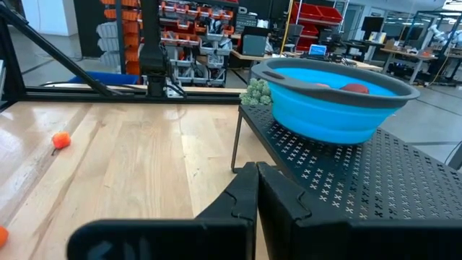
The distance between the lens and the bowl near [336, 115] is 26 cm.
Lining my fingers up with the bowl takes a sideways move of 10 cm to the right.
